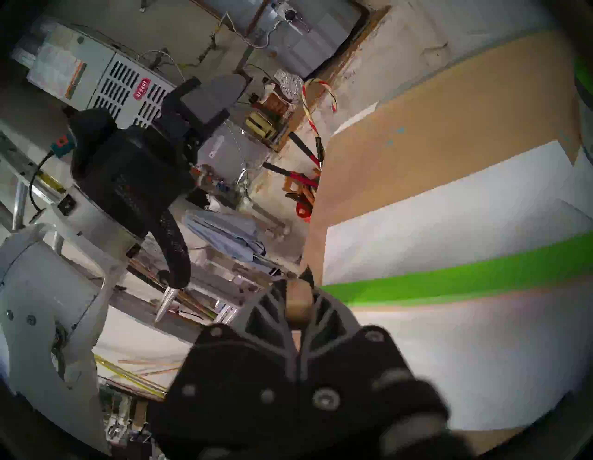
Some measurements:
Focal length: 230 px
Input: checking depth order, the spot at pixel column 319, row 356 or the light handle located at column 299, row 301 nearer the camera?
(a) the light handle located at column 299, row 301
(b) the spot at pixel column 319, row 356
Output: (b)
Input: Does the spot at pixel column 118, row 307 sit beyond the 55 cm mark from the camera?
(a) Yes
(b) No
Output: (a)
Input: From the camera, how far is the spot at pixel column 457, row 177?
(a) 21.2 cm
(b) 11.3 cm
(c) 39.6 cm
Output: (a)
Input: Let me know the depth of the spot at pixel column 482, row 64.
(a) 23.0 cm
(b) 35.9 cm
(c) 9.5 cm
(d) 14.8 cm
Output: (a)
Input: Find the distance between the spot at pixel column 118, row 307 and the light handle located at column 299, row 301.
(a) 123.5 cm
(b) 506.7 cm
(c) 250.2 cm
Output: (a)
